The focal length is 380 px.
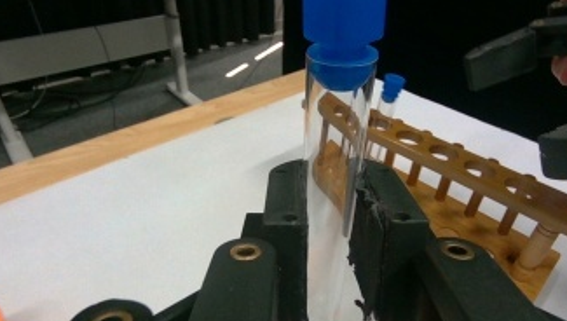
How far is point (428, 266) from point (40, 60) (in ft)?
5.829

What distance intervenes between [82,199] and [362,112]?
361mm

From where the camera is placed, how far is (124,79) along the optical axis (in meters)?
2.090

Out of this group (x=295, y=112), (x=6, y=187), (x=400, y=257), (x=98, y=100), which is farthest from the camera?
(x=98, y=100)

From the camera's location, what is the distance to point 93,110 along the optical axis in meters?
1.802

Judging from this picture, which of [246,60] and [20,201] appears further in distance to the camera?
[246,60]

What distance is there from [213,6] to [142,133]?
6.675ft

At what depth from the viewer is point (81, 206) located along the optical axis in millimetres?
357

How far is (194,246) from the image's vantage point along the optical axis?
31.8cm

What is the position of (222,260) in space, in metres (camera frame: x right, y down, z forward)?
(-0.011, 0.018, 0.069)

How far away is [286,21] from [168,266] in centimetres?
139.2

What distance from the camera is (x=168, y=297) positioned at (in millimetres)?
277

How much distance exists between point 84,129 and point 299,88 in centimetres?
136.2

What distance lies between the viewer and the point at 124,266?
30.1 centimetres

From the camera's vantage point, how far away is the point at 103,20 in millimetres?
1906

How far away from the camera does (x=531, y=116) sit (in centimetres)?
89.0

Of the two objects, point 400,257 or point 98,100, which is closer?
point 400,257

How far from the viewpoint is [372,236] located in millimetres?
79

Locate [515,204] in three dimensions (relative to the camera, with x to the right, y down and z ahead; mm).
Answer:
(156, 30, 247)

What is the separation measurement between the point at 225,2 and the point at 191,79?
587 mm

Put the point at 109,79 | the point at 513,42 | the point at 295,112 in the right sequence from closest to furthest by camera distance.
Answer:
the point at 513,42, the point at 295,112, the point at 109,79

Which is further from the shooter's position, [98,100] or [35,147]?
[98,100]

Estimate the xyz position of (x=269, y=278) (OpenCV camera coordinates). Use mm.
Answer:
(-2, 20, 64)
